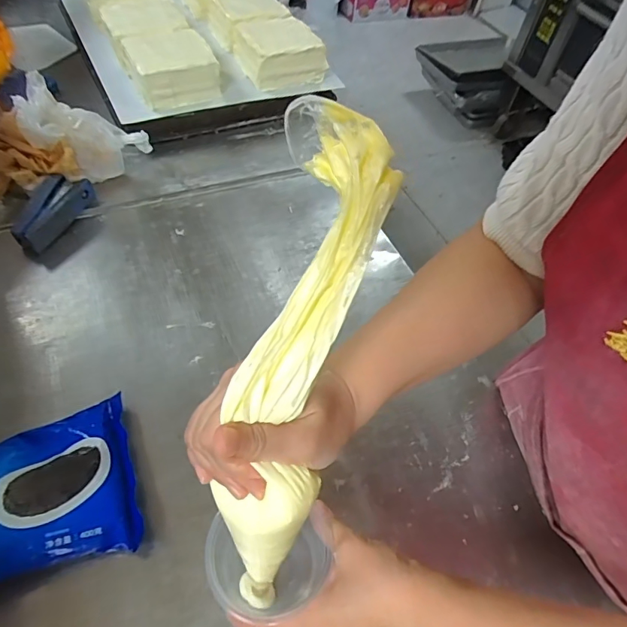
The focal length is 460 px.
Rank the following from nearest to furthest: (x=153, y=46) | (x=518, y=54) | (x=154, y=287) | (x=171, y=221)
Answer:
(x=154, y=287) < (x=171, y=221) < (x=153, y=46) < (x=518, y=54)

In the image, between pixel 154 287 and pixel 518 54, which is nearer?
pixel 154 287

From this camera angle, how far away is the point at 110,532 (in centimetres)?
37.6

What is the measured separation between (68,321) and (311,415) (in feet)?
1.335

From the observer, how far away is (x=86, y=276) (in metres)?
0.584

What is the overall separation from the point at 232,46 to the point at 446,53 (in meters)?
1.990

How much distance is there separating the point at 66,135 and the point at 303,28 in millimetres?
462

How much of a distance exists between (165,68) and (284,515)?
69.5cm

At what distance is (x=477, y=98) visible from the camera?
2.196 metres

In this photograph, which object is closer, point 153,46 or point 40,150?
point 40,150

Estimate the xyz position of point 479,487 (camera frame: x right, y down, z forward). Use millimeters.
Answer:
(167, 176, 459)

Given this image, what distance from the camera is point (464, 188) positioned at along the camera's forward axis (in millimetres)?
2045

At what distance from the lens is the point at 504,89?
2186mm

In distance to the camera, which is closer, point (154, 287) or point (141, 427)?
point (141, 427)

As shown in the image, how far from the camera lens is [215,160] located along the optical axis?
0.744 meters

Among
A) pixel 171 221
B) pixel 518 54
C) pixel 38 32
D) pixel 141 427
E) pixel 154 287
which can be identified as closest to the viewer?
pixel 141 427

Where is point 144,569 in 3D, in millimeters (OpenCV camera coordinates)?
(-146, 221, 394)

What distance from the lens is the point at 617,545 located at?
0.981 feet

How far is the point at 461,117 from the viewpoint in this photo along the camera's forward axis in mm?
2315

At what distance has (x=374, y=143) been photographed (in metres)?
0.223

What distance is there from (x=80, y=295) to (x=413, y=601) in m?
0.490

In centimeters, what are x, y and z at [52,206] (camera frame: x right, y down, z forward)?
(-34.9, -14.3, 60.8)

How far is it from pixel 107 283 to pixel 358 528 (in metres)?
0.415
